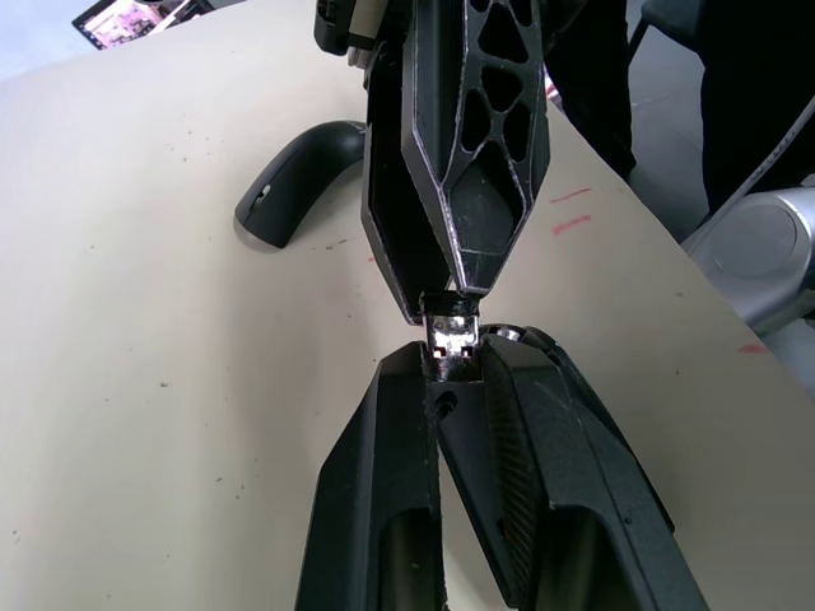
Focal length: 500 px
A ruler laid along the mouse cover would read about 4 in.
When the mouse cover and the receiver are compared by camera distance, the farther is the mouse cover.
